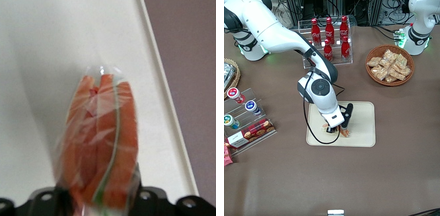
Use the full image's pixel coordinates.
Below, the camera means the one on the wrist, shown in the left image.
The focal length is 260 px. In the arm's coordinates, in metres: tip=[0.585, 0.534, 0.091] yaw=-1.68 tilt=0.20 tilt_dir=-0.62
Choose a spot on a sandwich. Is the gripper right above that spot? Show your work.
Sandwich: at (102, 139)
Spot straight below the gripper: (104, 173)
Offset right in the picture ~ -0.002 m
Offset up in the picture ~ 0.024 m
Picture right, in the arm's axes = (cos(yaw), sin(yaw)) = (cos(-1.68), sin(-1.68)) = (-0.109, -0.994)
Picture up, in the arm's axes = (-sin(yaw), cos(yaw)) = (0.994, -0.109)
Move = offset right * picture right + offset up * picture up = -0.002 * (-0.109, -0.994) + 0.024 * (0.994, -0.109) = (0.024, -0.001) m
Goal = tip + move = (0.585, 0.534) + (0.024, -0.001) = (0.609, 0.533) m
Length of the move = sqrt(0.024**2 + (-0.001)**2) = 0.024 m
Lined up (within 0.02 m)? 0.024 >= 0.02, so no
